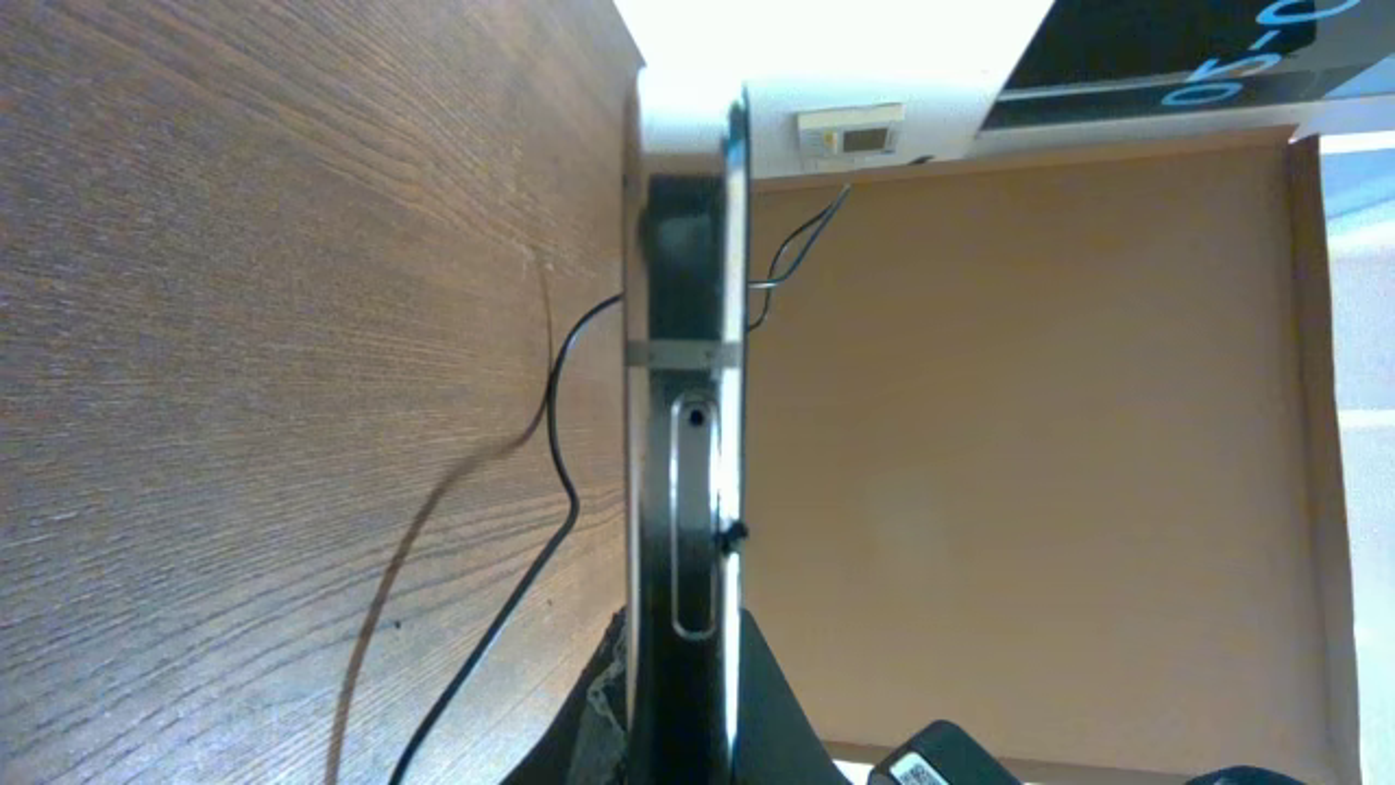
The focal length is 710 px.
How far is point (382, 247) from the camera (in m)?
0.26
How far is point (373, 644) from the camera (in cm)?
25.0
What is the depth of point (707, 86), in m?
0.07
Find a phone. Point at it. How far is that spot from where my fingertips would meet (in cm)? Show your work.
Where the fingertips would meet: pixel (691, 645), depth ≈ 9.5 cm
Phone: pixel (685, 134), depth ≈ 6.5 cm
Forward = object depth - fingertip depth = 6.5 - 9.5 = -3.0 cm
Right of the fingertips ≈ 0.0 cm
Down from the fingertips ≈ -5.8 cm
Total distance = √(forward² + right² + down²) = √((-3.0)² + 0.0² + (-5.8)²) = 6.5 cm
